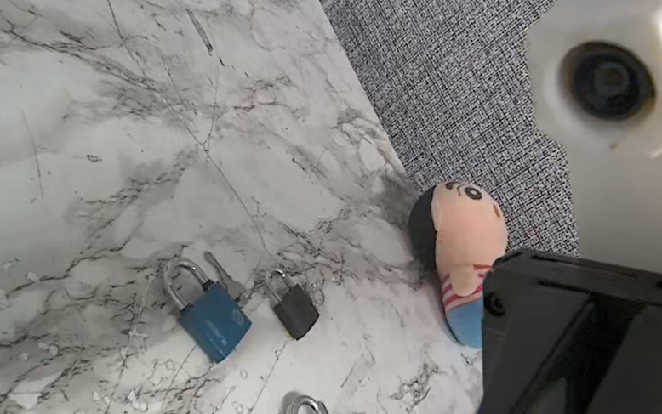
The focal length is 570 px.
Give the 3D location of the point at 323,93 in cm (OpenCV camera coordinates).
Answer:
(-0.6, -12.1, 65.6)

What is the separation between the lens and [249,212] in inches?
17.47

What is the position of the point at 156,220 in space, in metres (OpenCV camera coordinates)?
(-0.110, 0.009, 0.366)

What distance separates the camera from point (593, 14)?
122 mm

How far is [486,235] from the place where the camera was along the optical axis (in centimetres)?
59.1

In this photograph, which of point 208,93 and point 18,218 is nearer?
point 18,218

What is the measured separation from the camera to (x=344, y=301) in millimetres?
479

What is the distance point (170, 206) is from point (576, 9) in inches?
12.00

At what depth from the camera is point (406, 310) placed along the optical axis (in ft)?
1.821

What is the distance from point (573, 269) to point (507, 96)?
0.602 metres

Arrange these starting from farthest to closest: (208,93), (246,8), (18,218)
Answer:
(246,8), (208,93), (18,218)

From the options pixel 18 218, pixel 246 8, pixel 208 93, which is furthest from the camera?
pixel 246 8

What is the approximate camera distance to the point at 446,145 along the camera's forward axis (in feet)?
2.531

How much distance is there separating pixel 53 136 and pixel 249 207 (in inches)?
6.02

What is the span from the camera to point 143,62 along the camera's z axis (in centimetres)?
43.6

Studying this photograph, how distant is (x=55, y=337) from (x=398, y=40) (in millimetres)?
637

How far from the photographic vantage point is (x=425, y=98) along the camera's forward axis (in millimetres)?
785

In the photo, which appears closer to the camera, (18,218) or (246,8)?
(18,218)

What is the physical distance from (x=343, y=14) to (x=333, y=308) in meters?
0.514

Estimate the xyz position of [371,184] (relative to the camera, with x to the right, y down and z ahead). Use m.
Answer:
(0.047, -0.023, 0.636)

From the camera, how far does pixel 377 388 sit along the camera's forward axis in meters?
0.456

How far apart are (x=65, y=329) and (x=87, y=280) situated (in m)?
0.030

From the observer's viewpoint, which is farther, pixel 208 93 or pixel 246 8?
pixel 246 8
